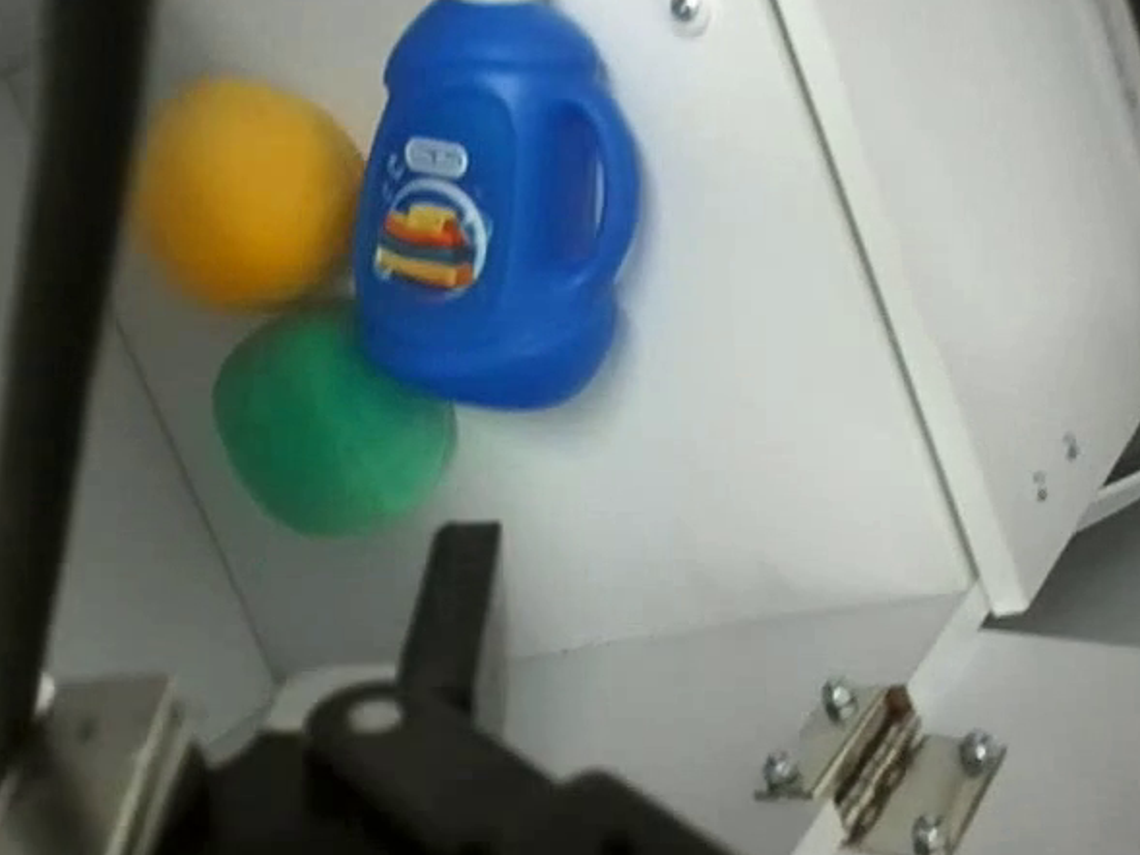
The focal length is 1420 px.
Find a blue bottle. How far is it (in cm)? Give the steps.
Pixel: (492, 190)
Opposite edges: (376, 131), (640, 184)
Size in the image = sqrt((640 - 376)**2 + (184 - 131)**2) = 269 px
Physical size ~ 6.8 cm
Depth = focal length * physical size / size in the image = 1420 * 6.8 / 269 = 35.9 cm
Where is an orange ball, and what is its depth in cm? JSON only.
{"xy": [250, 190], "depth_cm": 37.2}
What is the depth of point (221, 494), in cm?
49.4
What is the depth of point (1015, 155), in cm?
42.5
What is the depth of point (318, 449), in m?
0.388
